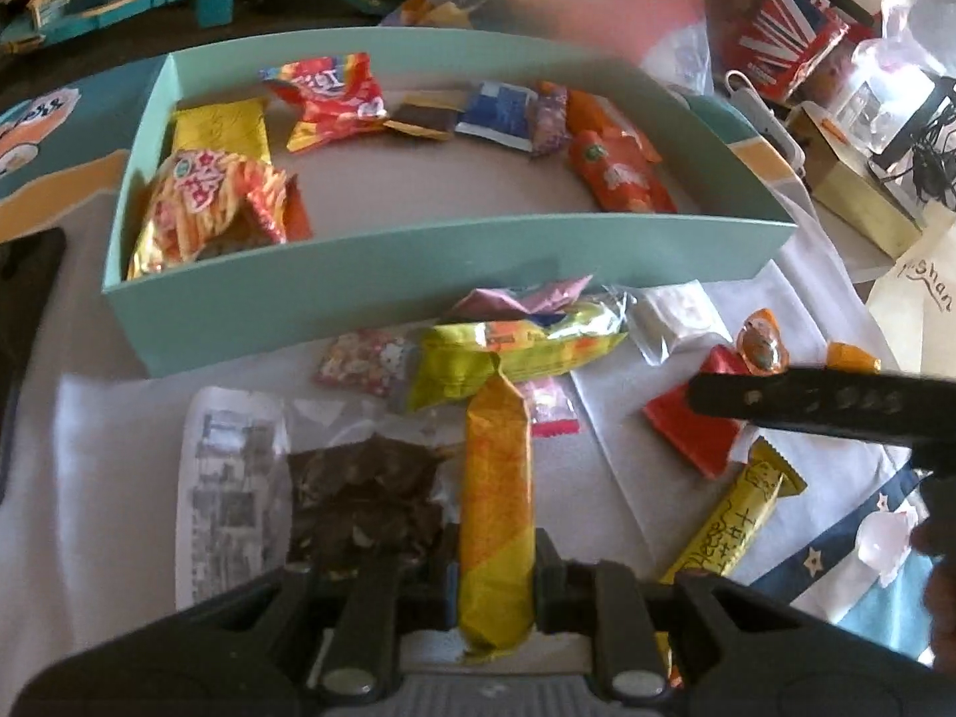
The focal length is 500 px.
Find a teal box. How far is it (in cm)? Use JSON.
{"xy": [196, 315], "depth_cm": 15.9}
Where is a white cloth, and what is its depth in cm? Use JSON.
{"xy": [108, 513], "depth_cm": 14.8}
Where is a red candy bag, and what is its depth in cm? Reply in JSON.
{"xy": [337, 93], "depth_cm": 26.4}
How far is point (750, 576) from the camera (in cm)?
20.5
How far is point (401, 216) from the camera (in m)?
0.251
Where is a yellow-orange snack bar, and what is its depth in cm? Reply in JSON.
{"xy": [495, 609], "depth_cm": 11.0}
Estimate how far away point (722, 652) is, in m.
0.063
